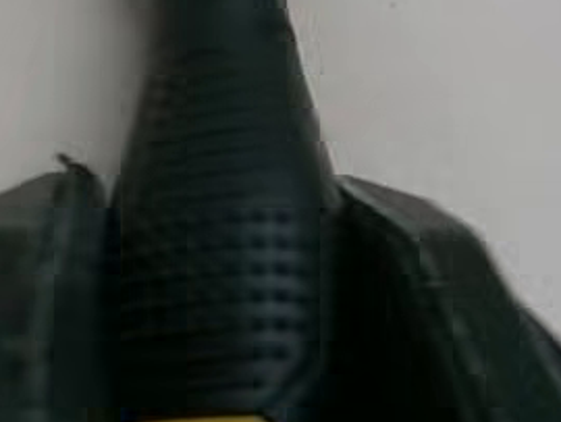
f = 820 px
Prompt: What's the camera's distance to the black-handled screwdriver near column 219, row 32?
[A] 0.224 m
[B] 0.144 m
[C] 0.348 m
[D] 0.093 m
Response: [D] 0.093 m

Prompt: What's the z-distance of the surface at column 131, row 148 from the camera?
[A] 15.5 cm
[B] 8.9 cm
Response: [B] 8.9 cm

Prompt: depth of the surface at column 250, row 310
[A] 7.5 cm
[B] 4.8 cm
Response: [A] 7.5 cm

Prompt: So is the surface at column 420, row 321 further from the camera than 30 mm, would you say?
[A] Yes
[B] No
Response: [A] Yes

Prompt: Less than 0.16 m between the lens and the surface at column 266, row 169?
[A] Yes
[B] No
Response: [A] Yes

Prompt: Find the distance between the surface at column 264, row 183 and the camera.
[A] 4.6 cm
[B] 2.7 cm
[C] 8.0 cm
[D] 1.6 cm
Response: [C] 8.0 cm

